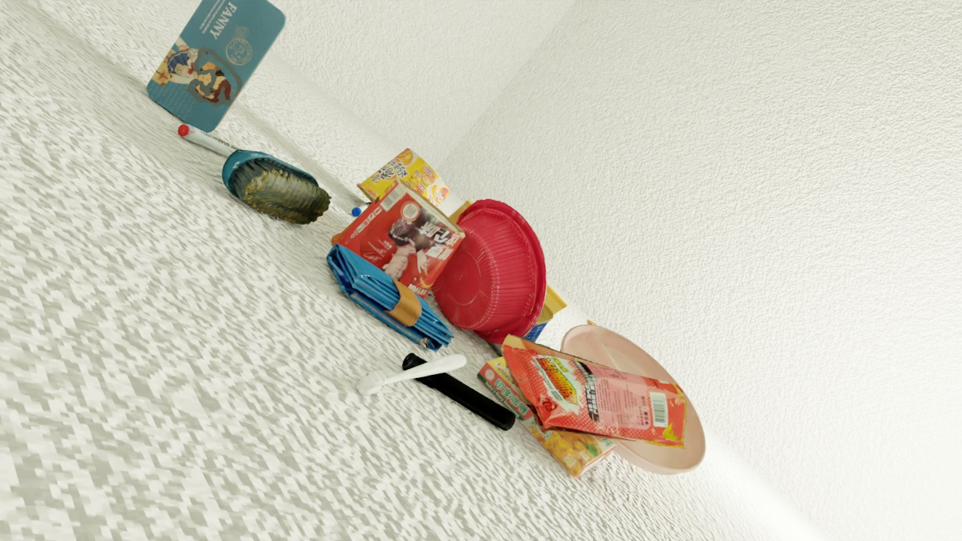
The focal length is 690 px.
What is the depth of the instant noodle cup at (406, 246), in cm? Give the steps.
Endpoints: (357, 216), (442, 271)
True size ~ 12.3 cm
Apparent size = sqrt((442 - 357)**2 + (271 - 216)**2) = 101 px
Distance from the camera = focal length * true size / apparent size = 690 * 12.3 / 101 = 84.0 cm
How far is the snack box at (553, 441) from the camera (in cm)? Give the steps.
Endpoints: (490, 359), (595, 464)
True size ~ 16.5 cm
Apparent size = sqrt((595 - 490)**2 + (464 - 359)**2) = 148 px
Distance from the camera = focal length * true size / apparent size = 690 * 16.5 / 148 = 76.9 cm
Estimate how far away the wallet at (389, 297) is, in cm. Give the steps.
Endpoints: (326, 256), (449, 343)
True size ~ 15.8 cm
Apparent size = sqrt((449 - 326)**2 + (343 - 256)**2) = 151 px
Distance from the camera = focal length * true size / apparent size = 690 * 15.8 / 151 = 72.2 cm
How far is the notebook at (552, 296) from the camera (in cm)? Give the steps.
Endpoints: (460, 205), (554, 316)
True size ~ 21.3 cm
Apparent size = sqrt((554 - 460)**2 + (316 - 205)**2) = 145 px
Distance from the camera = focal length * true size / apparent size = 690 * 21.3 / 145 = 101.4 cm
